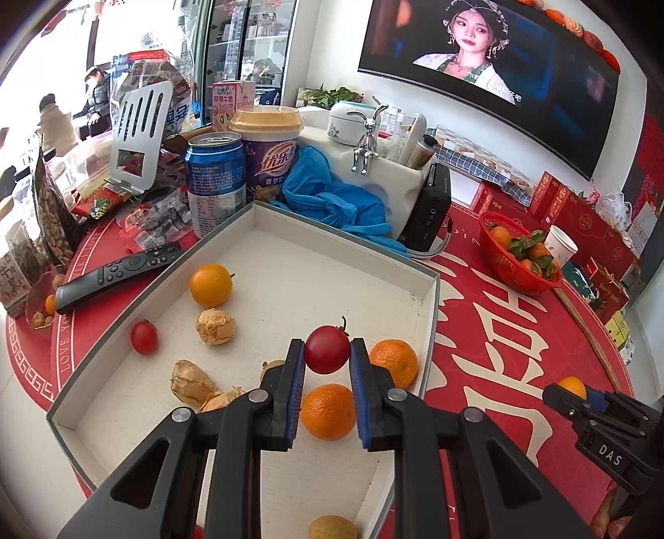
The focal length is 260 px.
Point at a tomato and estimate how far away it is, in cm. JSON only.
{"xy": [327, 349], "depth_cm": 10.8}
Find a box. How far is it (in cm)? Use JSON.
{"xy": [430, 299], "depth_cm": 21.8}
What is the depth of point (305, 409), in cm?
13.1
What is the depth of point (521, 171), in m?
1.28
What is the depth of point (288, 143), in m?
0.24
